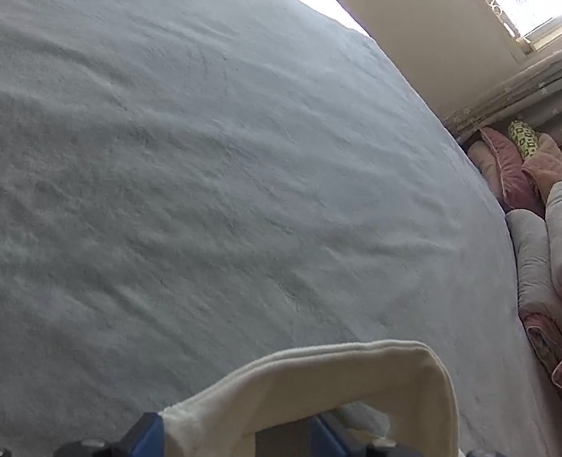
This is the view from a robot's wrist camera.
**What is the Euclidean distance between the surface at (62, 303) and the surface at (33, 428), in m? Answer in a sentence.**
Taking depth into account, the surface at (62, 303) and the surface at (33, 428) are 0.065 m apart.

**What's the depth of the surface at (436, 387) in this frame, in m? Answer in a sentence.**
Judging by eye, the surface at (436, 387) is 0.241 m from the camera.

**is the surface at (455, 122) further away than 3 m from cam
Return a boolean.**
false

